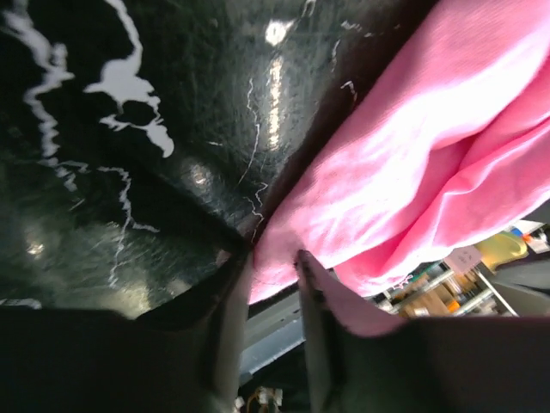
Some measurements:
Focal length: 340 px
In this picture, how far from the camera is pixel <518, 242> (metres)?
0.686 metres
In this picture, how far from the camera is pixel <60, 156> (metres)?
0.063 metres
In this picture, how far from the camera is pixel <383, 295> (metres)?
0.797 metres
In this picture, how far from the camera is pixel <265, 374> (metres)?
0.890 metres
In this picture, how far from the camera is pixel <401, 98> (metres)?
0.088 metres
